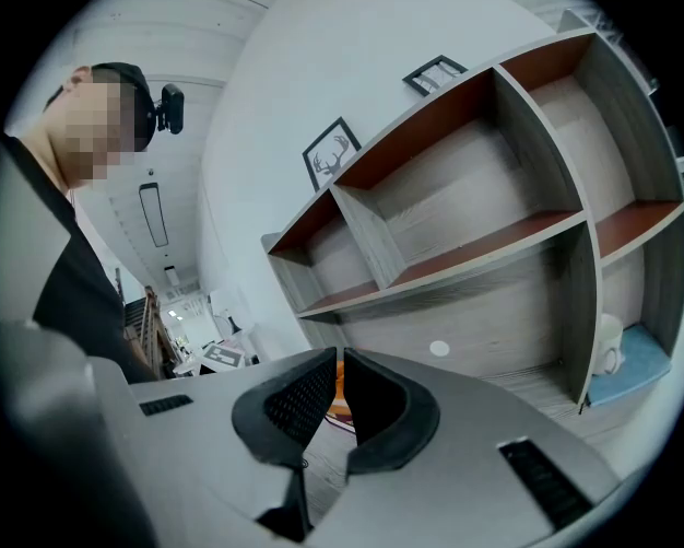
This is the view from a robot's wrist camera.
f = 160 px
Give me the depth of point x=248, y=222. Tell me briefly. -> The z-distance from the camera to point x=248, y=222 is 78.0 centimeters.
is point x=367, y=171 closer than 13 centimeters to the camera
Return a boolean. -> false
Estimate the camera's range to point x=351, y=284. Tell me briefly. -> Judging by eye, point x=351, y=284 is 48.5 centimeters from the camera.
